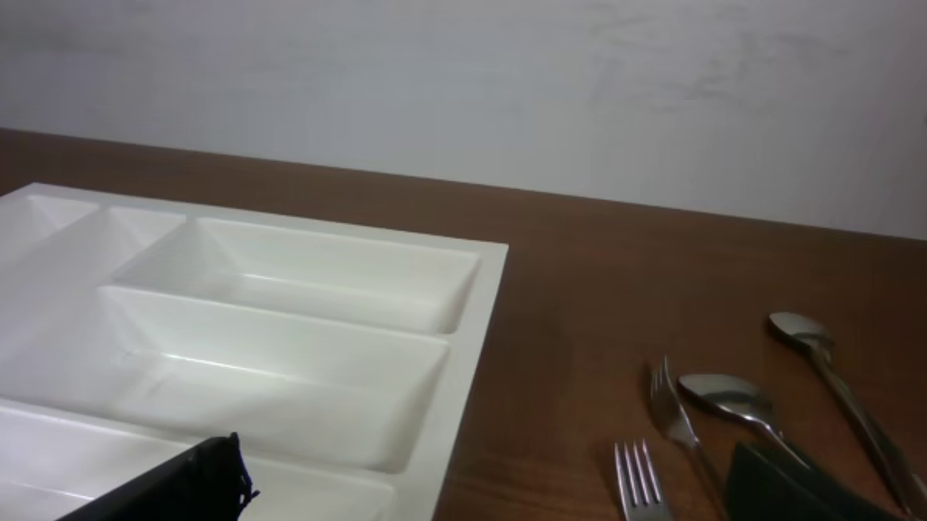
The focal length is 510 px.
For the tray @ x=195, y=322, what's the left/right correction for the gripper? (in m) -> Should be 0.191 m left.
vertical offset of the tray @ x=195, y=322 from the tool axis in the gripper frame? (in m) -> For the arm to point straight at the tray @ x=195, y=322, its up/down shift in the gripper frame is 0.094 m down.
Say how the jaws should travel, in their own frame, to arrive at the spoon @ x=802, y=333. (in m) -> Move the gripper 0.257 m right, 0.136 m down and 0.280 m forward.
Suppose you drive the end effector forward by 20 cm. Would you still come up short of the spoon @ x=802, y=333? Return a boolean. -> True
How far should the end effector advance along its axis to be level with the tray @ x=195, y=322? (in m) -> 0.219 m or so.
